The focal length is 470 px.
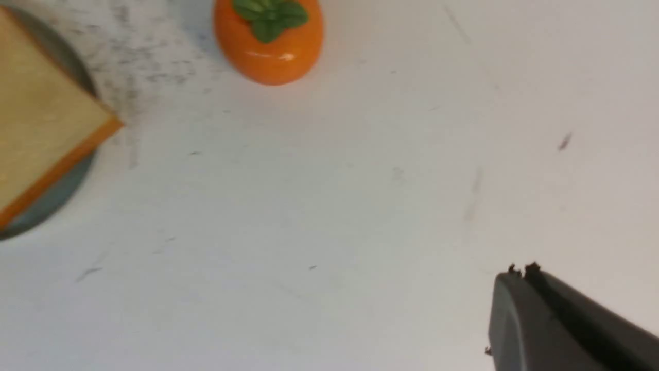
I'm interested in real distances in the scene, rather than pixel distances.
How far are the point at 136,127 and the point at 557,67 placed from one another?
1.179ft

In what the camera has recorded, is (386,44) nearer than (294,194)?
No

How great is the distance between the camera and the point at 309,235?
36.3cm

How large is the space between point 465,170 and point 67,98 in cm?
30.2

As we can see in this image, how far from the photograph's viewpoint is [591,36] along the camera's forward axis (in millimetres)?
426

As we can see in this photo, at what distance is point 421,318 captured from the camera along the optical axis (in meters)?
0.36

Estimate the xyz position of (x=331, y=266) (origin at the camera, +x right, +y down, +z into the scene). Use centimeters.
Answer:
(-0.6, 5.6, 36.0)

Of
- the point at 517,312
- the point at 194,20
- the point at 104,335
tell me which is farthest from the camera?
the point at 194,20

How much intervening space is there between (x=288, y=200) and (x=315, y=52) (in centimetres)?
11.4

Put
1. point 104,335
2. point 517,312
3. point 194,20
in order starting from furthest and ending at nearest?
point 194,20, point 104,335, point 517,312

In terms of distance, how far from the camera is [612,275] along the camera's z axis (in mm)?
382

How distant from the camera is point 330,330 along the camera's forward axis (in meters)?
0.35

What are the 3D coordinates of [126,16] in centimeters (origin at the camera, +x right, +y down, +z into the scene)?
(-17.0, -14.2, 37.6)

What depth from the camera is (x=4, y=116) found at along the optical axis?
317 millimetres

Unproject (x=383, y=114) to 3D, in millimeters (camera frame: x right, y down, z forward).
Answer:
(36, -66, 388)

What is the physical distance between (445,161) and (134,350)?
27.7cm

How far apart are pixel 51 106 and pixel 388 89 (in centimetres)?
25.0

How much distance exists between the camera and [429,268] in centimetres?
36.8

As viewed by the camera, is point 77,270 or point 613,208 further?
point 613,208

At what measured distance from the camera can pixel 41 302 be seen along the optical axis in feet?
1.10

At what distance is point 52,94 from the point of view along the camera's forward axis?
32.1 cm

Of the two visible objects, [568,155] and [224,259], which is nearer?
[224,259]

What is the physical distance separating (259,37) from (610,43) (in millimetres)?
320
